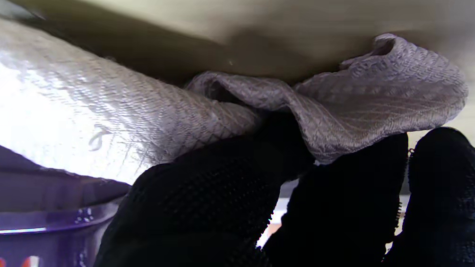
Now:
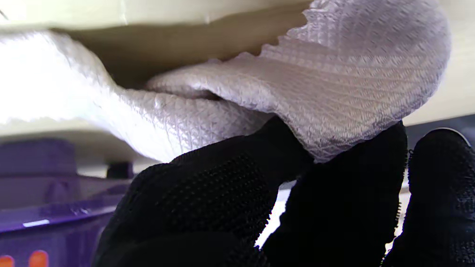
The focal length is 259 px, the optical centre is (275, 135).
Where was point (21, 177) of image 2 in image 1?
[22, 174]
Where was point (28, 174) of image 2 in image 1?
[29, 172]
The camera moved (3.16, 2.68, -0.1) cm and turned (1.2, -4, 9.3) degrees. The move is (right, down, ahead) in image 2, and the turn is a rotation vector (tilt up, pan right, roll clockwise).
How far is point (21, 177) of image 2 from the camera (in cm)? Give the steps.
In image 1: (22, 174)
Lens distortion: small
Corrected for the turn = (22, 174) rotated by (-1.2, 4, -9.3) degrees = (63, 214)
Shift in x = 63 - 21 = 42 px
Pixels from centre = 63 - 275 = -212 px
Depth = (focal length * move right - pixels from centre * move ahead) / shift = (259 * 3.16 - (-212) * (-0.1)) / 42 = (818.44 - 21.2) / 42 = 797.24 / 42 = 19.0 cm
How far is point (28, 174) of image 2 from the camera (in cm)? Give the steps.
In image 1: (29, 172)
Lens distortion: small
Corrected for the turn = (29, 172) rotated by (-1.2, 4, -9.3) degrees = (69, 211)
Shift in x = 69 - 28 = 41 px
Pixels from centre = 69 - 275 = -206 px
Depth = (focal length * move right - pixels from centre * move ahead) / shift = (259 * 3.16 - (-206) * (-0.1)) / 41 = (818.44 - 20.6) / 41 = 797.84 / 41 = 19.5 cm
